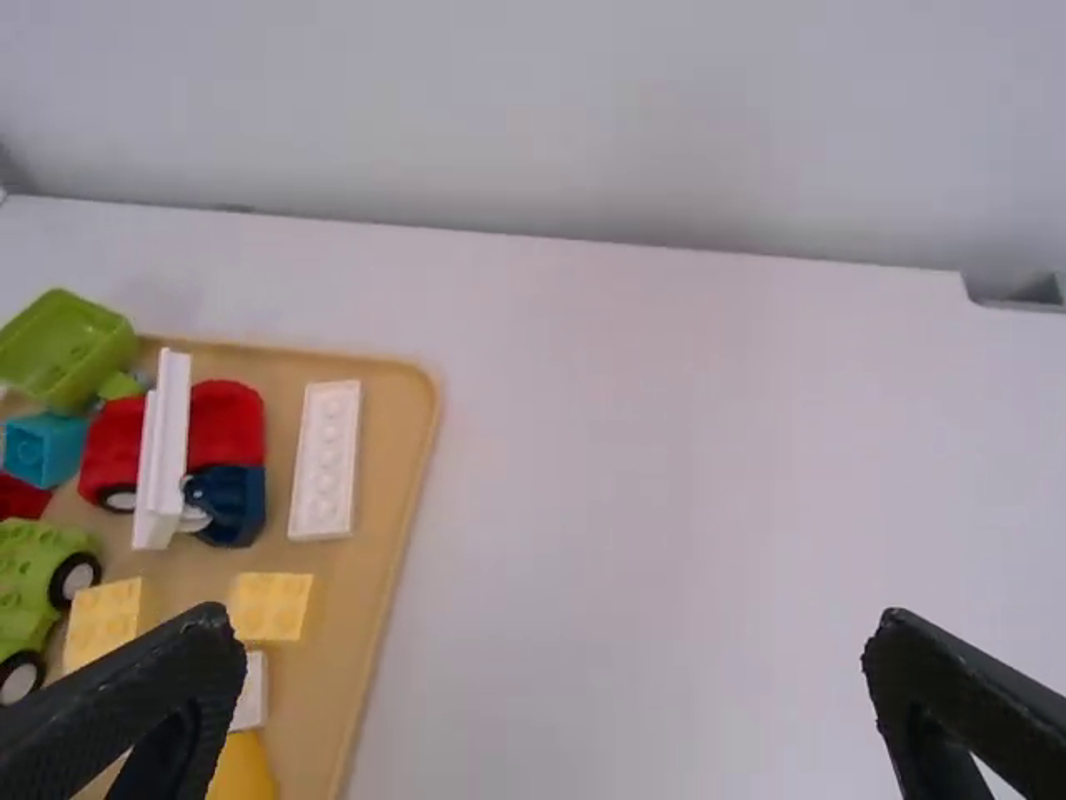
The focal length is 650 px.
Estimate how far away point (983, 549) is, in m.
0.335
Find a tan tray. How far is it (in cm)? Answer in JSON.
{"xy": [380, 519], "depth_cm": 35.0}
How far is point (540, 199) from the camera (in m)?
0.468
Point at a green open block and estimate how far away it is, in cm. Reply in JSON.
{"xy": [65, 349], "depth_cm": 38.5}
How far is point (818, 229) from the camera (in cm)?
45.6
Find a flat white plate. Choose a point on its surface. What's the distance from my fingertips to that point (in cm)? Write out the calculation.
Where the fingertips would meet: pixel (550, 642), depth ≈ 9.5 cm
Flat white plate: pixel (325, 462), depth ≈ 36.0 cm
Forward = object depth − fingertip depth = 36.0 − 9.5 = 26.5 cm
Right of the fingertips ≈ -12.3 cm
Down from the fingertips ≈ -0.3 cm
Straight-line distance = √(forward² + right² + down²) = √(26.5² + (-12.3)² + (-0.3)²) = 29.2 cm
